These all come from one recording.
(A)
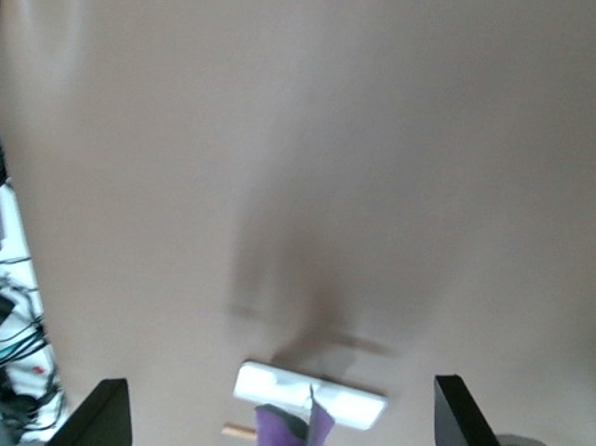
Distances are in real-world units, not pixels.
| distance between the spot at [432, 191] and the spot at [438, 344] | 10.3 in. |
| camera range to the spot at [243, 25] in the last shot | 18.0 in. |
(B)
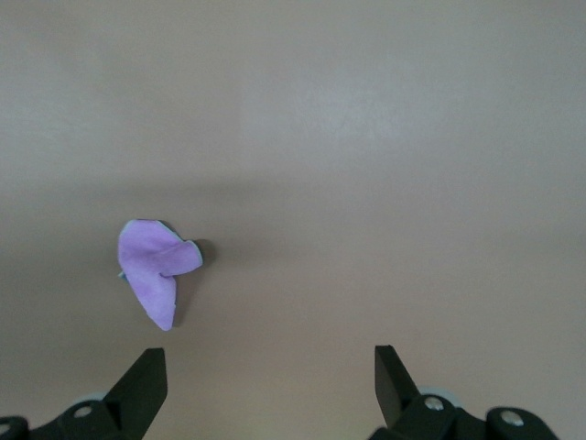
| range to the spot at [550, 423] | 26.1 in. |
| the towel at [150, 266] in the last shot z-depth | 21.8 in. |
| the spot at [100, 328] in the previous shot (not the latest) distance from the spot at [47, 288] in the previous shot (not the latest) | 4.1 in. |
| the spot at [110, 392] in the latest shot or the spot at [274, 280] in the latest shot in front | The spot at [110, 392] in the latest shot. |
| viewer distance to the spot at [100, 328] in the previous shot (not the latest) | 32.6 in. |
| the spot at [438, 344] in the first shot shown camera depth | 27.6 in. |
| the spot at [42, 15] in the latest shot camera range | 19.9 in. |
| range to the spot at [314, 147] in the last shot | 21.7 in. |
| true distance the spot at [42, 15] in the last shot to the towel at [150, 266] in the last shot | 15.5 in. |
